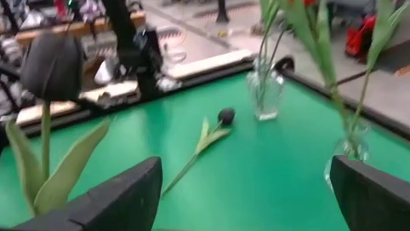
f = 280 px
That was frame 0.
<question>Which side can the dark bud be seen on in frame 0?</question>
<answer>Left</answer>
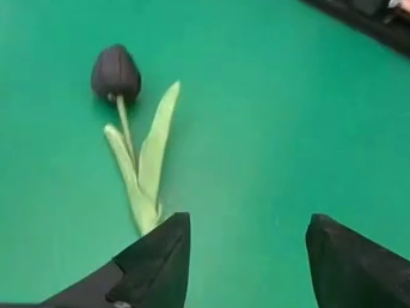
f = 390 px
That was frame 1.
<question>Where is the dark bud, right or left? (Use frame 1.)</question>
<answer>Left</answer>
